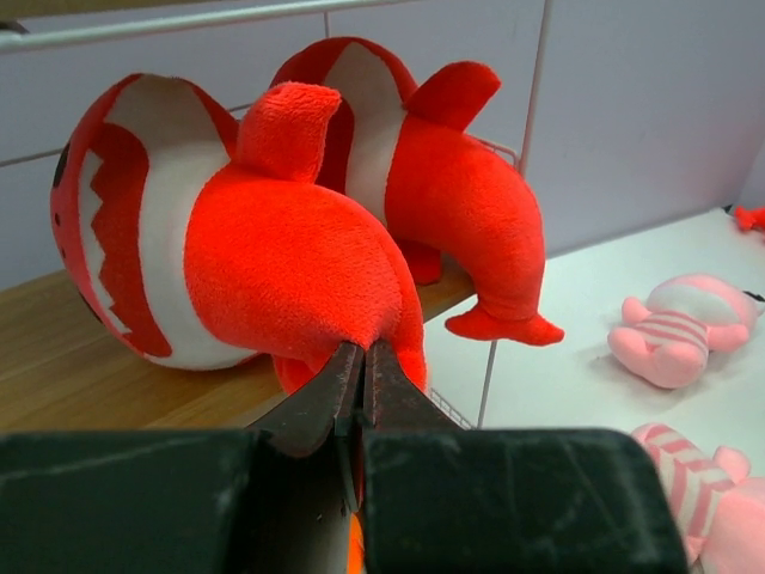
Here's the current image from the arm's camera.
(1) Assuming the axes x right, y down, z forward, what is the location of the small fin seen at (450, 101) in centimeters relative to the camera?
Solution: (3.2, -9.5, 23.1)
(2) Camera-frame coordinates of the pink striped animal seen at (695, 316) (x right, y down, z forward), in centimeters?
Solution: (34.8, 2.5, 52.2)
